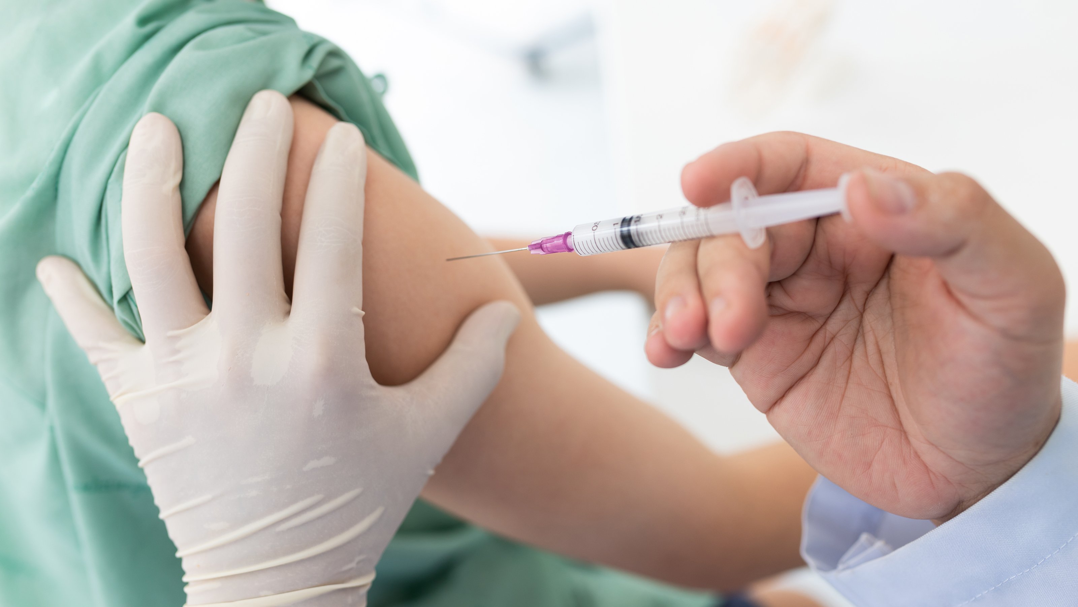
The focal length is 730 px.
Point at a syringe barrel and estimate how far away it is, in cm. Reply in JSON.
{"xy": [652, 228], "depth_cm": 25.8}
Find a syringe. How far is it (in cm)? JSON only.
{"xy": [693, 223], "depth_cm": 24.2}
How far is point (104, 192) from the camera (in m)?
0.298
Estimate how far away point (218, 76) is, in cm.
30.5
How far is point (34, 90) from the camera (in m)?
0.320
